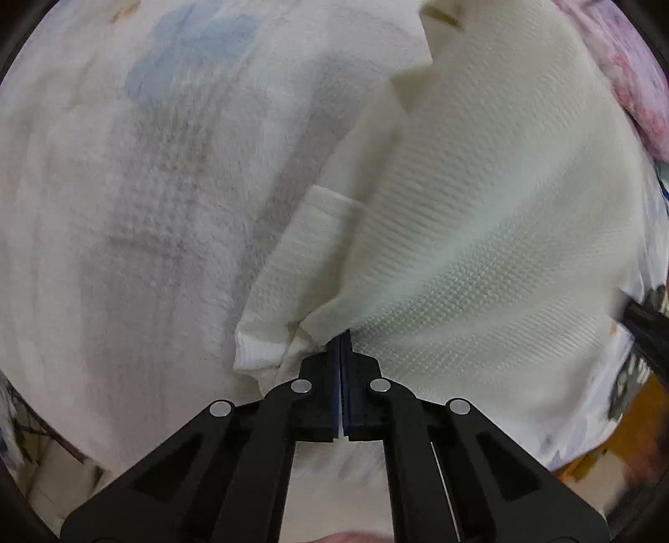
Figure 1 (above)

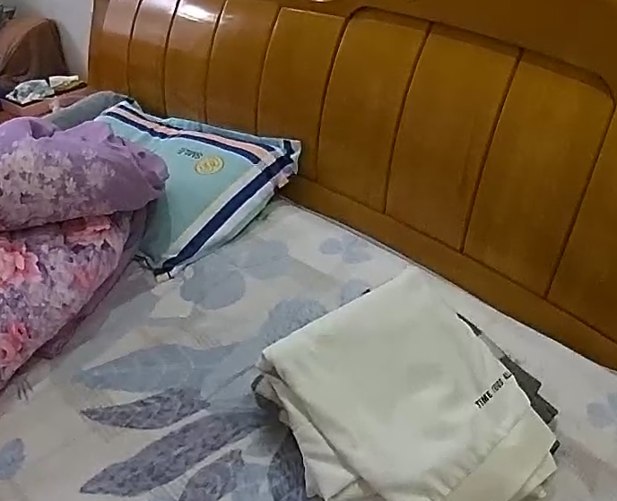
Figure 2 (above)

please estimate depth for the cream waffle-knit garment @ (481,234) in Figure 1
3.3 inches
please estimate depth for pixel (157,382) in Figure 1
4.1 inches
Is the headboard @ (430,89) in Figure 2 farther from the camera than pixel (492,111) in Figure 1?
yep
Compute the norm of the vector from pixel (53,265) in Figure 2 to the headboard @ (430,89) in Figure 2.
27.3 inches
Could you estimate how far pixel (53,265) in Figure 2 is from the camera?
31.0 inches
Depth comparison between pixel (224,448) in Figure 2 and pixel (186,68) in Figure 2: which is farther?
pixel (186,68) in Figure 2
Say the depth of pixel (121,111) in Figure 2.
54.8 inches
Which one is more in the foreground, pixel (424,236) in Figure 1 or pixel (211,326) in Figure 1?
pixel (424,236) in Figure 1
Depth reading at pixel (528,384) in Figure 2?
29.6 inches
